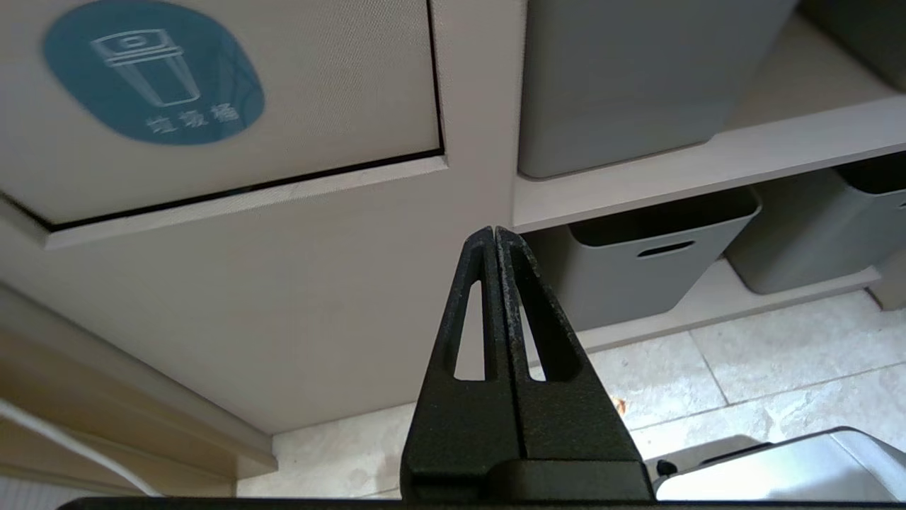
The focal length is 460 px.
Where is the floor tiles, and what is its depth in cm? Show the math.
Position in the image: (743, 383)
Endpoints: (794, 307), (812, 384)
Size in pixels = sqrt((812 - 794)^2 + (384 - 307)^2) = 79 px
True size: about 14.1 cm
Depth = focal length * true size / size in pixels = 460 * 14.1 / 79 = 82.1 cm
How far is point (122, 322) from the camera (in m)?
0.41
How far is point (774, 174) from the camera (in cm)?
48.2
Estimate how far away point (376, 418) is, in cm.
77.9
